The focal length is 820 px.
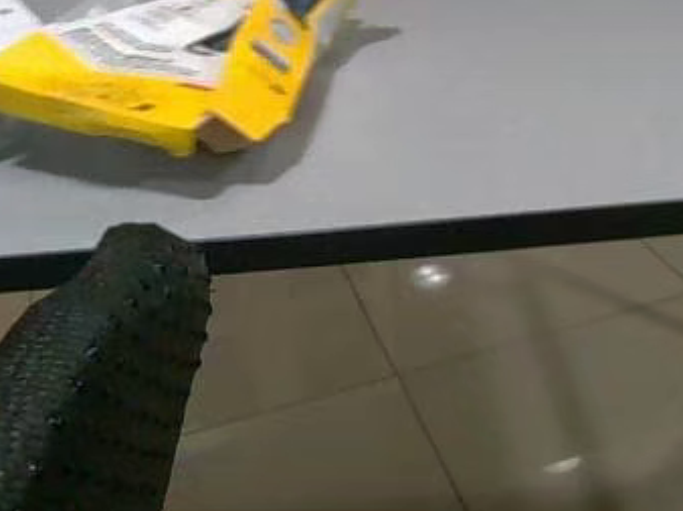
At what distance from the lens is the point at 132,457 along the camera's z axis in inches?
3.21

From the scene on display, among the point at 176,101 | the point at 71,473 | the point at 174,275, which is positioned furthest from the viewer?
the point at 176,101

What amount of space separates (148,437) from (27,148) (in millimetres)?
332

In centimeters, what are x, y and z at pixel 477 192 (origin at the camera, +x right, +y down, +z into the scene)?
(5.4, -2.5, 32.1)

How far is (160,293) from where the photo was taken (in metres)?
0.09

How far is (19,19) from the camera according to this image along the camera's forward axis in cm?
38.1

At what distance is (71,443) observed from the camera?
0.07 meters

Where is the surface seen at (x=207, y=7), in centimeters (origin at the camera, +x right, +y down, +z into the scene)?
(-7.2, -13.3, 44.1)

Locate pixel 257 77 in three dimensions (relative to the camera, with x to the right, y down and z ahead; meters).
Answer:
(-0.034, -0.074, 0.341)

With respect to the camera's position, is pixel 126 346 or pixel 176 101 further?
pixel 176 101

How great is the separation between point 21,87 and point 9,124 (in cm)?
6.2

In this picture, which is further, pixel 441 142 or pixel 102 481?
pixel 441 142

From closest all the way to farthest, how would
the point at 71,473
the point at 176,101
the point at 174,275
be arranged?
the point at 71,473 < the point at 174,275 < the point at 176,101

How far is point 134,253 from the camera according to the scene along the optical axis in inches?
3.48

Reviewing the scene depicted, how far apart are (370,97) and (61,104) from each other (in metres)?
0.14

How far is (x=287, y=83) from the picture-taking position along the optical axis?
35.3 cm

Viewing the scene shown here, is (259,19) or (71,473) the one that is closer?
(71,473)

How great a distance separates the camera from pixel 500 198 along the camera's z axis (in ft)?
1.04

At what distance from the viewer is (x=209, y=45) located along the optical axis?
39.8 cm

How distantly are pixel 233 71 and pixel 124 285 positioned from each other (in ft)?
0.85

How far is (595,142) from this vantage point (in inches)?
13.61
